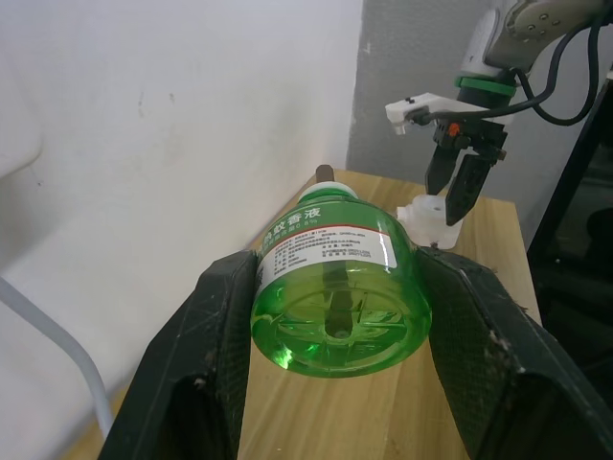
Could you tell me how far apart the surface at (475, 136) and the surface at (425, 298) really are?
Approx. 29.5 cm.
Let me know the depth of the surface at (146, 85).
Approx. 28.7 cm.
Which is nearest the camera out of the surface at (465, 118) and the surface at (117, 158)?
The surface at (117, 158).
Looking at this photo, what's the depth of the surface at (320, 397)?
Approx. 32.1 cm.
